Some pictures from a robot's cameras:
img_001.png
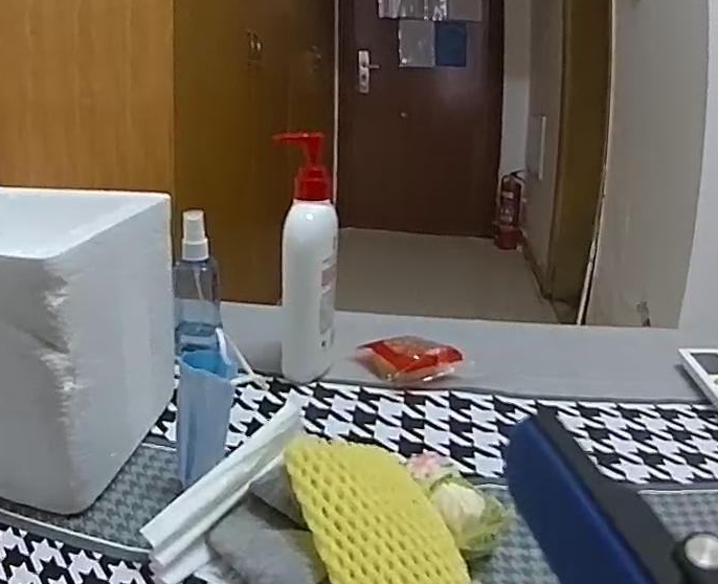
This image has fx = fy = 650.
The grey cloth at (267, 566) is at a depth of 28.7 cm.
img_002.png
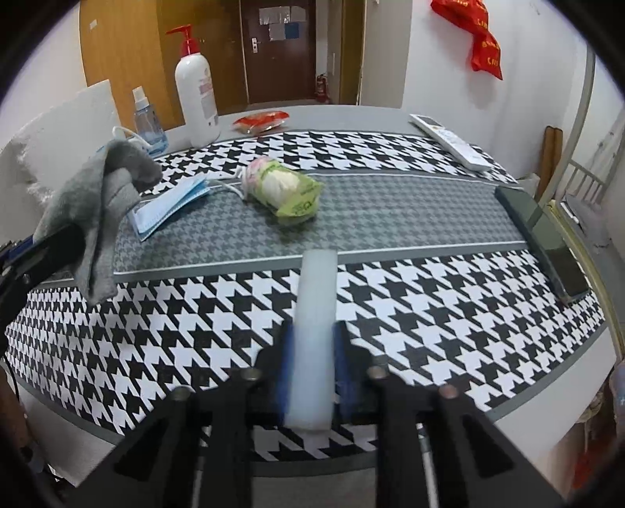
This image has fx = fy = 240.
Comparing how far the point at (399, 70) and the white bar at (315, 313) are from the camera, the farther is the point at (399, 70).
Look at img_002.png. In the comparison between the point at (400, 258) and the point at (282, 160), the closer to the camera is the point at (400, 258).
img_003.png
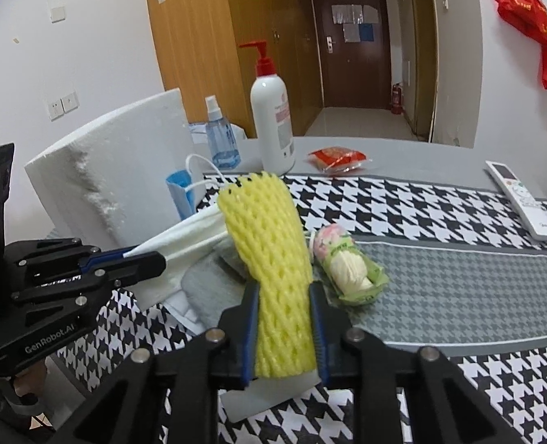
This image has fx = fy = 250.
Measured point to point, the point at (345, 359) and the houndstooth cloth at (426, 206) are 25.8 cm apart.
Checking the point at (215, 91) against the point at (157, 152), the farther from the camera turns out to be the point at (215, 91).
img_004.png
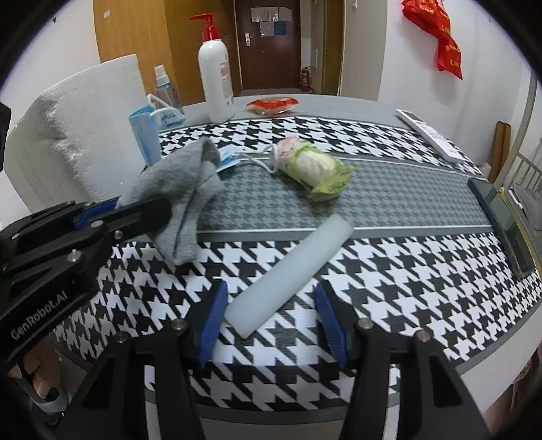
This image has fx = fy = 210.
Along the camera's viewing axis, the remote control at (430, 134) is 25.0 cm out.
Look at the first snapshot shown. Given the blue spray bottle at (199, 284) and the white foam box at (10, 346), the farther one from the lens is the blue spray bottle.
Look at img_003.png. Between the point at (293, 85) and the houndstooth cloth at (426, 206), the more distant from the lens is the point at (293, 85).
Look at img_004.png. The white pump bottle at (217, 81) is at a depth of 24.4 cm.
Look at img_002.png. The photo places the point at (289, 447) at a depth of 9.2 cm.
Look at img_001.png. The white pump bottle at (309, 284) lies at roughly 49.7 cm from the camera.
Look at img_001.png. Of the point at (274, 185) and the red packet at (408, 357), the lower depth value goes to the red packet at (408, 357).
